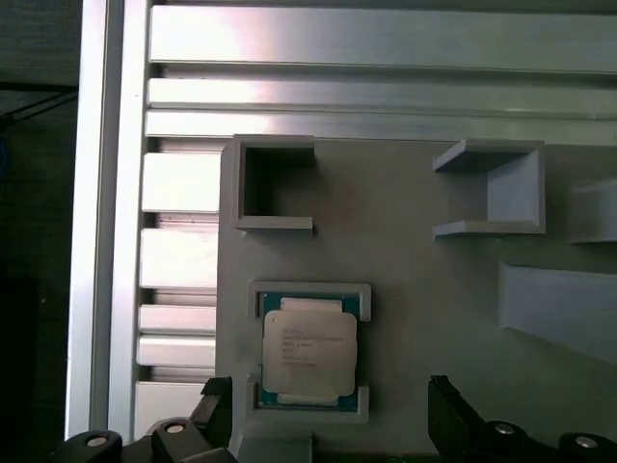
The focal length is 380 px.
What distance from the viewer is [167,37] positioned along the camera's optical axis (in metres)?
0.203

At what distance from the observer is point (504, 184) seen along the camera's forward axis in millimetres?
175

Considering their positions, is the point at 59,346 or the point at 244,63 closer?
the point at 244,63

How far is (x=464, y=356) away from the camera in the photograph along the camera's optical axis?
0.189m

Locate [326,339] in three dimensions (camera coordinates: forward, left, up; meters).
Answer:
(0.175, -0.009, -0.047)

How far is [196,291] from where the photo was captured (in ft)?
0.658

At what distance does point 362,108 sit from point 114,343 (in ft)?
0.590

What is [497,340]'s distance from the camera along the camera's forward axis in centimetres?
18.9

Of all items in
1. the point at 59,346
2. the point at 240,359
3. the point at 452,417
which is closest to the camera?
the point at 452,417

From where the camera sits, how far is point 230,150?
7.64 inches

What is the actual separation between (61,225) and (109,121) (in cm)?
104.1

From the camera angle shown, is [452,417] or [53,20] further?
[53,20]

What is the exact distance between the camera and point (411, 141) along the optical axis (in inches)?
7.84

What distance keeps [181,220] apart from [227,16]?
0.111 meters

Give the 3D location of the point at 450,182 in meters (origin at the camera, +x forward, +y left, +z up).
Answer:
(0.192, -0.073, 0.027)

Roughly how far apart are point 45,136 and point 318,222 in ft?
3.909

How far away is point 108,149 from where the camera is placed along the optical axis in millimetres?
203
